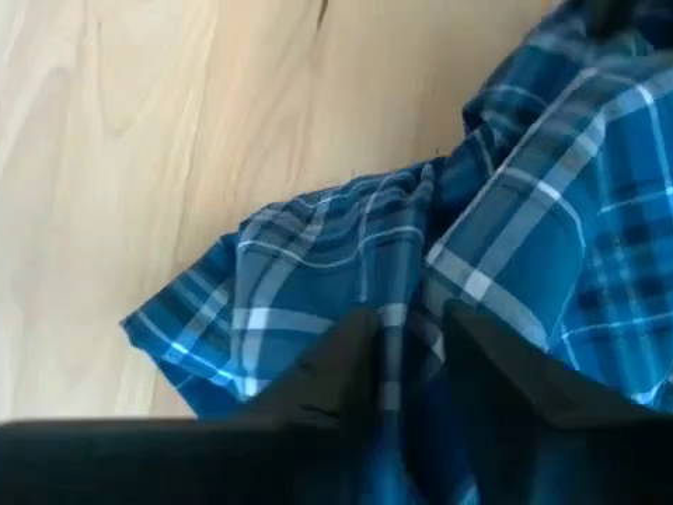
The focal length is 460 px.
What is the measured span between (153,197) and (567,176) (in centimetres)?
14.9

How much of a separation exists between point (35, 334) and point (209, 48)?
0.426 feet

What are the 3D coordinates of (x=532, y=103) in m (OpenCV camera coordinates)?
(0.063, -0.048, 0.144)

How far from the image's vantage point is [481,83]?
0.21 m

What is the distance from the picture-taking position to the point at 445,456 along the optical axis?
97 millimetres

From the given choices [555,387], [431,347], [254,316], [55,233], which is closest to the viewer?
[555,387]

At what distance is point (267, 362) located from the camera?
0.444ft

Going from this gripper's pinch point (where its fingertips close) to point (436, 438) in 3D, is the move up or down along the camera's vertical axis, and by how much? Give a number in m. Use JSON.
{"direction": "down", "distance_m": 0.022}

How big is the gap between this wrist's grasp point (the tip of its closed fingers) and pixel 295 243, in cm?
6.0

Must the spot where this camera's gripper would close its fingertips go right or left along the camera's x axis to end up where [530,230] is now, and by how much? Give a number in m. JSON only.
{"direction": "right", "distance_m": 0.031}

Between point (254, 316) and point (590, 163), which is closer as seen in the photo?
point (590, 163)

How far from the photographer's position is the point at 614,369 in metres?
0.12

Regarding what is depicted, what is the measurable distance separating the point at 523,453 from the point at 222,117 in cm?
16.7

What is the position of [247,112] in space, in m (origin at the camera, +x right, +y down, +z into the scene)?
(-0.037, -0.058, 0.192)

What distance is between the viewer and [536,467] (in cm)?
6.3

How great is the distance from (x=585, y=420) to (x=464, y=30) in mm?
203

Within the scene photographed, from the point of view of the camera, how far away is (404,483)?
9.5cm

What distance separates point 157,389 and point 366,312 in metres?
0.12

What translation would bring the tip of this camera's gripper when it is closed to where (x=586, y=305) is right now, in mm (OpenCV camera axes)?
(54, -4, 16)

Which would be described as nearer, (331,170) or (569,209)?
(569,209)

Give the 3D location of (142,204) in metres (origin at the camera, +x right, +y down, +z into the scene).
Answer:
(-0.076, -0.019, 0.183)

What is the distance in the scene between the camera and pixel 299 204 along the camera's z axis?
181 mm

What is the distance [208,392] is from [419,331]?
0.10m

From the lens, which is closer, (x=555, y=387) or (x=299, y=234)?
(x=555, y=387)

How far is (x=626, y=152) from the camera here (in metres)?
0.11

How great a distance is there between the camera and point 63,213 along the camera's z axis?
0.582 ft

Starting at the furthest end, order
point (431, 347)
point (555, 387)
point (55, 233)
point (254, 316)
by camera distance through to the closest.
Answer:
point (55, 233)
point (254, 316)
point (431, 347)
point (555, 387)
